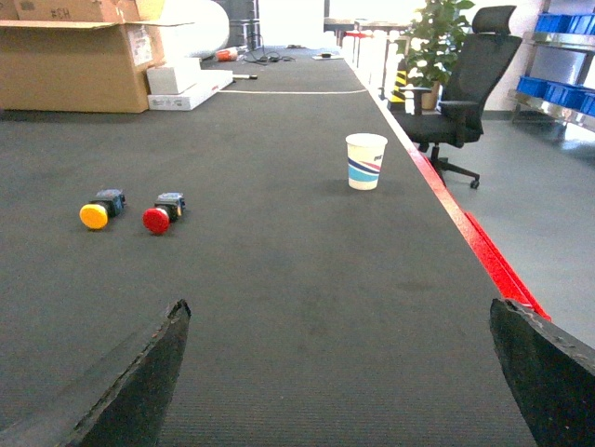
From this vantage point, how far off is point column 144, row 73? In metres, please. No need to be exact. 1.16
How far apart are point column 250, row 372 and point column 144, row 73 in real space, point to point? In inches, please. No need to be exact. 44
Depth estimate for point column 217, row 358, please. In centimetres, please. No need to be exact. 36
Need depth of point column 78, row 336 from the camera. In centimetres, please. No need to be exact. 39
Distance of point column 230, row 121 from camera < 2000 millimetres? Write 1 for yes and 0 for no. 1
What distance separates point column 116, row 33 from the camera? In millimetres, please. 1041
